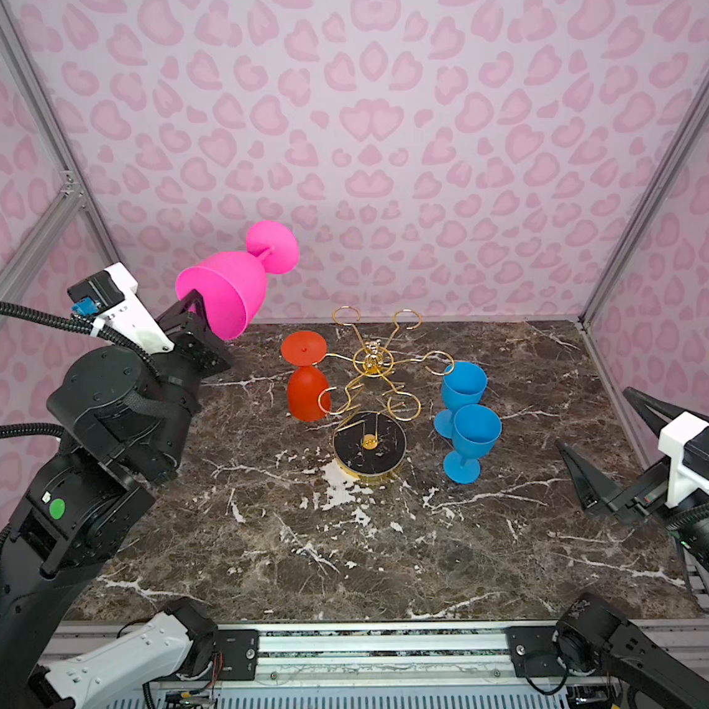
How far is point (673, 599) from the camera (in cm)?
79.9
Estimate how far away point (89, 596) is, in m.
0.810
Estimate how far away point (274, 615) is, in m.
0.790
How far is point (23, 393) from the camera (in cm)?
83.2
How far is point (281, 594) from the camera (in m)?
0.810
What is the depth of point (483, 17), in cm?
77.0
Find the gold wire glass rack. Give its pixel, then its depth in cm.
(370, 436), 97.6 cm
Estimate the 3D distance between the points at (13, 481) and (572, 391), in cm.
114.9
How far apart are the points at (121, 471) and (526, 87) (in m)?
0.912
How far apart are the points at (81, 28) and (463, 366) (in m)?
0.881
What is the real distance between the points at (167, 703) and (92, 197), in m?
0.947
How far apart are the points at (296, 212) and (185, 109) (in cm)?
28.6
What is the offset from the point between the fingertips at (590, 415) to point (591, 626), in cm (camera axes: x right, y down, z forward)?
8.0, 31.3, 14.7
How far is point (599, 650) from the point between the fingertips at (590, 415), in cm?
36.5
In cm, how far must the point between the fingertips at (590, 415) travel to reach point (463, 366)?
40.5
